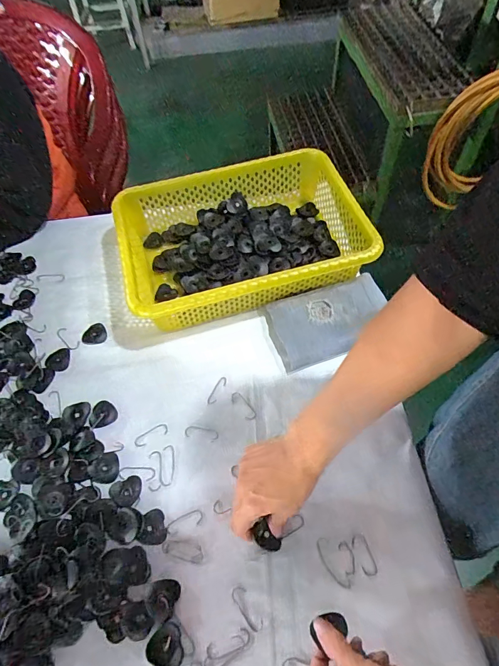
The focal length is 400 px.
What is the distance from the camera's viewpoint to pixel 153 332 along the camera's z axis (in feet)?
1.931

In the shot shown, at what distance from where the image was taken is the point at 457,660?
0.375 metres

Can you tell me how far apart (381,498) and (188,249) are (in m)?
0.453

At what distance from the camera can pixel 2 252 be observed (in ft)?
2.226

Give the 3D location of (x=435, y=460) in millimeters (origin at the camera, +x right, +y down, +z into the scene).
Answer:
(202, 138, 434)

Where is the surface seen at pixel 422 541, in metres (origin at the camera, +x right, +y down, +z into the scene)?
(0.184, 0.221, 0.424)

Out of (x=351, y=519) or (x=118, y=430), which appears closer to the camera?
(x=351, y=519)

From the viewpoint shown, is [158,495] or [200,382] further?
[200,382]

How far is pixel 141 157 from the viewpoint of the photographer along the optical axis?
1.132 meters

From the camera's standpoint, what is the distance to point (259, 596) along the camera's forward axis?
1.351 ft

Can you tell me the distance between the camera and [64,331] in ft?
1.958

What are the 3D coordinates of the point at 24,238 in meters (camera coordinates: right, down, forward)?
(-0.401, -0.168, 0.712)

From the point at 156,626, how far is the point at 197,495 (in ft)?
0.417

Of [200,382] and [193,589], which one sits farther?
[200,382]

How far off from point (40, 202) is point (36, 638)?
685 millimetres

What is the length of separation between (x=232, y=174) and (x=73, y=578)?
23.12 inches

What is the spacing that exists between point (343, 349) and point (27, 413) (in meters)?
0.426

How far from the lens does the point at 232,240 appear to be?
2.091 ft

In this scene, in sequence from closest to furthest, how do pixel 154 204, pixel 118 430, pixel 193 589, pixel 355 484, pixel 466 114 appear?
pixel 193 589 < pixel 355 484 < pixel 118 430 < pixel 154 204 < pixel 466 114

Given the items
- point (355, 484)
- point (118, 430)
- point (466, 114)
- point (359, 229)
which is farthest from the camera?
point (466, 114)

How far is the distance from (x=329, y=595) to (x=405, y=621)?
7.5cm

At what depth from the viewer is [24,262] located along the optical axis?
669 mm

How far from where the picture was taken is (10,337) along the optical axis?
584mm
